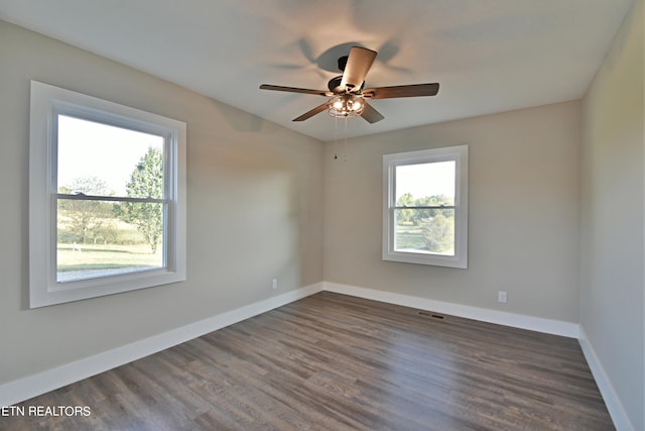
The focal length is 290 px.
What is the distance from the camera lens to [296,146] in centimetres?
441

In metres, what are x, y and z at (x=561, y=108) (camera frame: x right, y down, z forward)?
(2.59, -1.15, 3.15)

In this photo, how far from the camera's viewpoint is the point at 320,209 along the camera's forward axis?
16.2ft

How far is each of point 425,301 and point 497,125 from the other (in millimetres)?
2405

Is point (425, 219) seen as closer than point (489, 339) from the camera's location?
No

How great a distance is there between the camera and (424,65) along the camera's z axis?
2.39 metres

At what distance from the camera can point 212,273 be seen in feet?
10.7

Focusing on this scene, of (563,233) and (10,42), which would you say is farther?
(563,233)

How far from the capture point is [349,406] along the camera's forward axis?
79.0 inches

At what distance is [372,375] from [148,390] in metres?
1.71

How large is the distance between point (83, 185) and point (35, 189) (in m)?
0.32

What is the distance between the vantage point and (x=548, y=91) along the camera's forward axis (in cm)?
288

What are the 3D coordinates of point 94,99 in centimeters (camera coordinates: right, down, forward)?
(-183, -93, 234)

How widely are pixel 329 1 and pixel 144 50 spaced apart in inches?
60.5

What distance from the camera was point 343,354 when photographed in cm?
272

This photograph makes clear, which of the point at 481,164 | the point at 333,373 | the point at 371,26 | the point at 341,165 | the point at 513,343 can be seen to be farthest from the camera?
the point at 341,165

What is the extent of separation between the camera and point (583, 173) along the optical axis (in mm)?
2986

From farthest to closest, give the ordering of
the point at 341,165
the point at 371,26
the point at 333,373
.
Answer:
the point at 341,165
the point at 333,373
the point at 371,26

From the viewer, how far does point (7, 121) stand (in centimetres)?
196

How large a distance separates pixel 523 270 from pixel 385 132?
2508 mm

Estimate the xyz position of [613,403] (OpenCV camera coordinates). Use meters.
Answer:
(1.89, 1.22, 1.89)

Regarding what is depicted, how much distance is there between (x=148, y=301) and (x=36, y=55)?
2082mm

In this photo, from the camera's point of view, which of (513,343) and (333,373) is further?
(513,343)
